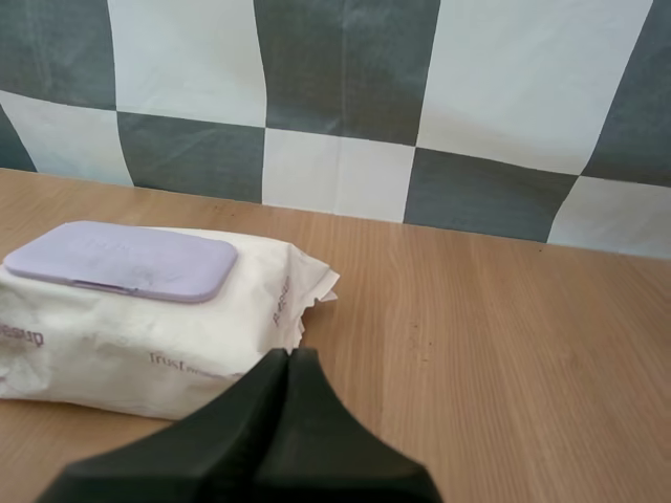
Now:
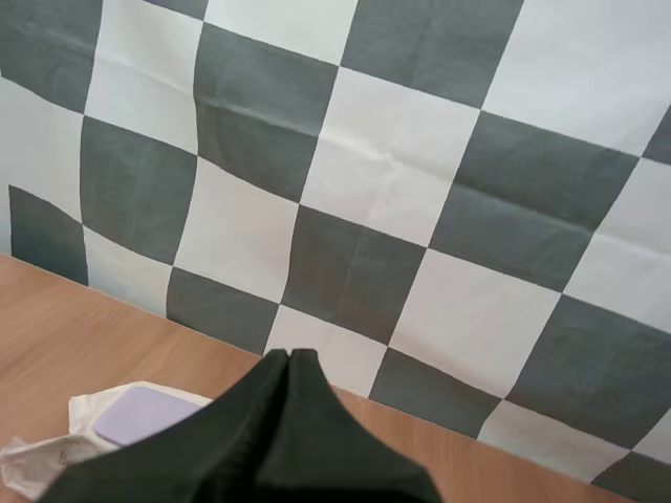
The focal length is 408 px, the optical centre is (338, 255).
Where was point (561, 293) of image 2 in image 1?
out of view
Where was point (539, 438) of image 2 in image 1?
[630, 219]
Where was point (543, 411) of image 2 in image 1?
[636, 178]
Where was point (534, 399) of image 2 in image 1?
[622, 164]
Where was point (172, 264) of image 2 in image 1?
[115, 109]
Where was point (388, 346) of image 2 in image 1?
[416, 146]
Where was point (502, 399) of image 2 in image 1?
[578, 176]
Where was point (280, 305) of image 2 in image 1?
[266, 129]
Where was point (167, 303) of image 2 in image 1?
[127, 165]
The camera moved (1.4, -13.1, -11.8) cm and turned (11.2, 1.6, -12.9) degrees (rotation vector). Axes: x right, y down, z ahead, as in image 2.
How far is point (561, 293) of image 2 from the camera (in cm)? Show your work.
In image 1: out of view, so can't triangulate
Depth ≈ 45.1 cm
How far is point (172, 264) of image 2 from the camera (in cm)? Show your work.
In image 1: (115, 109)
Lens distortion: small
With the camera's turn undone = (115, 109) rotated by (-11.2, -1.6, 12.9) degrees = (142, 148)
Shift in y = 148 − 264 = -116 px
Pixels from centre = 148 − 255 = -107 px
Depth = (focal length × move down − pixels from centre × move ahead) / shift = (408 × (-13.1) − (-107) × (-11.8)) / (-116) = (-5344.8 − 1262.6) / (-116) = -6607.4 / (-116) = 57.0 cm
